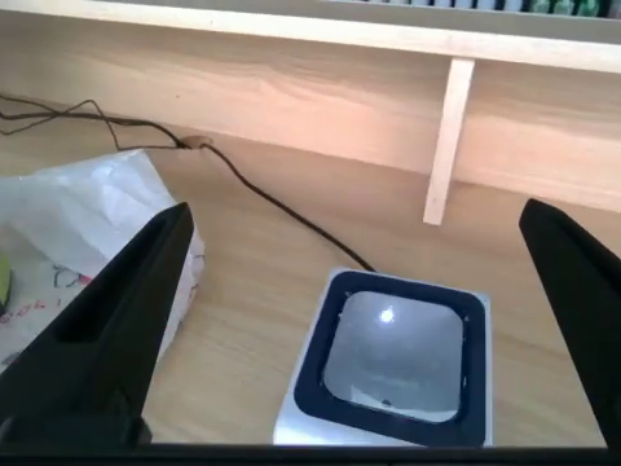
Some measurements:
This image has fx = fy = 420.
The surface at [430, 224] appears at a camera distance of 411 mm.
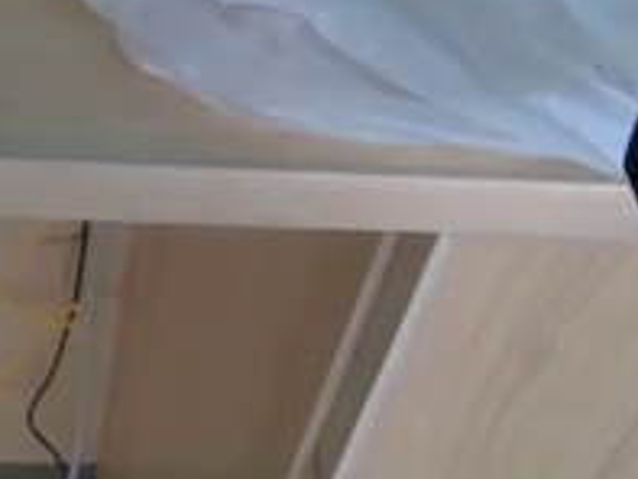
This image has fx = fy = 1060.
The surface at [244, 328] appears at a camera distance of 514 mm.
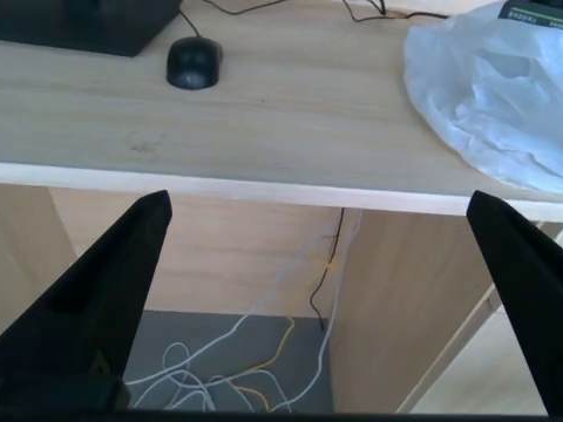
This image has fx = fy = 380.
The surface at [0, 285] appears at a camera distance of 780 mm.
